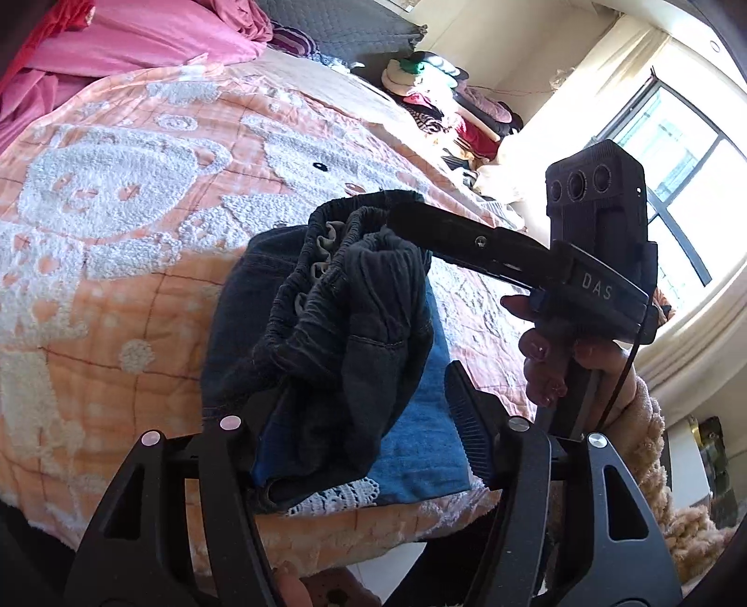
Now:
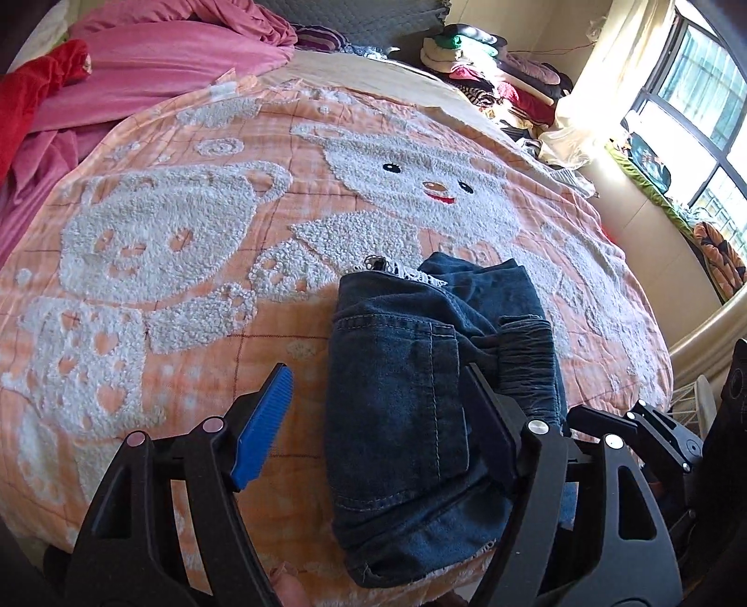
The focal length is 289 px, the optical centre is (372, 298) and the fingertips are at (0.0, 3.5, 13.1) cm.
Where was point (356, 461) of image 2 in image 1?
[228, 380]
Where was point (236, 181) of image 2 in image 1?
[184, 152]
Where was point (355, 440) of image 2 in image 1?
[232, 364]
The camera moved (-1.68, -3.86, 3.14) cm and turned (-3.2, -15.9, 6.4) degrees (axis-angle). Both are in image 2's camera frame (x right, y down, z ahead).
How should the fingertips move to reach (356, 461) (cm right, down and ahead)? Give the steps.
Match in image 1: (228, 380)
Lens distortion: too large to triangulate
Depth by eye ≈ 12.0 cm
Right of the camera ≈ -0.7 cm
Down from the camera ≈ 7.7 cm
Offset = (right, down, depth) - fingertips = (-0.7, 7.7, 12.0) - (0.0, 3.5, 13.1) = (-0.7, 4.2, -1.1) cm
Between the fingers? no
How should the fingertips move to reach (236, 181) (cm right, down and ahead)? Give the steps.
Match in image 1: (184, 152)
Lens distortion: too large to triangulate
Depth by eye ≈ 25.0 cm
Right of the camera ≈ -13.8 cm
Down from the camera ≈ -11.8 cm
Offset = (right, down, depth) - fingertips = (-13.8, -11.8, 25.0) - (0.0, 3.5, 13.1) = (-13.8, -15.3, 11.9) cm
Between the fingers? no
